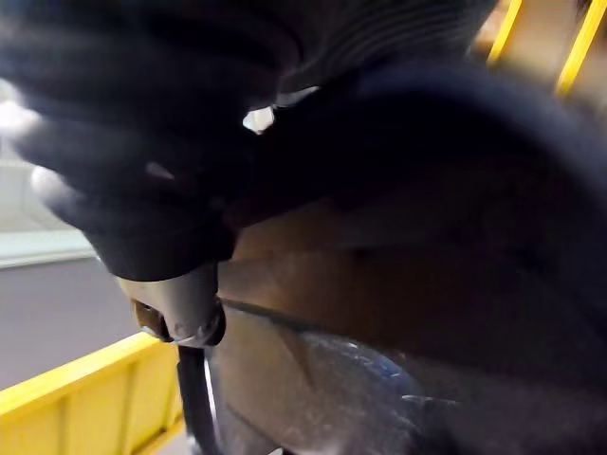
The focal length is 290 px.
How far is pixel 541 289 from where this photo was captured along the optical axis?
3.59 inches

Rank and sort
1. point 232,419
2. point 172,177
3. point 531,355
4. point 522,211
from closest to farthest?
point 172,177 → point 531,355 → point 522,211 → point 232,419

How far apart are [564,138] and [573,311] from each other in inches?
1.85

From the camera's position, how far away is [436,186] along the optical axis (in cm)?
7.6

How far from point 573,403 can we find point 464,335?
0.03m

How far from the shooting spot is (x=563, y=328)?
7.0 centimetres

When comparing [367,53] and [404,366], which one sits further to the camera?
[404,366]

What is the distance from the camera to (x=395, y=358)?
87 mm

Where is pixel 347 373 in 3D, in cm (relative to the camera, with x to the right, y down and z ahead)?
(1.7, 4.5, 9.4)

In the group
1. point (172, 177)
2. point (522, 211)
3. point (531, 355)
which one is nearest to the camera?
point (172, 177)

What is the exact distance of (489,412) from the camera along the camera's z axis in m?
0.07

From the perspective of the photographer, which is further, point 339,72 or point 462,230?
point 462,230

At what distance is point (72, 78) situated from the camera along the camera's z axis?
0.03 meters

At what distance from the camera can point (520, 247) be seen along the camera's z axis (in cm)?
9.5

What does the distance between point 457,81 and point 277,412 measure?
4.78 inches

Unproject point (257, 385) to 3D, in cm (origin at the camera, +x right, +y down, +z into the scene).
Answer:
(-1.6, 5.9, 11.4)

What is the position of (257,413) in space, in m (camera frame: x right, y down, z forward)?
(-0.016, 0.072, 0.116)

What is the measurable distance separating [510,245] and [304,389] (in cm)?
8.6

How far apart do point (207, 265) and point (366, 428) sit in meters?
0.07

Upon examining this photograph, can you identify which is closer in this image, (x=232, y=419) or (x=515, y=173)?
(x=515, y=173)

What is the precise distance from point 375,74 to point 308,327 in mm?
90

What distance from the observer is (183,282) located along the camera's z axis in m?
0.07

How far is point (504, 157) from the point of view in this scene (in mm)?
75
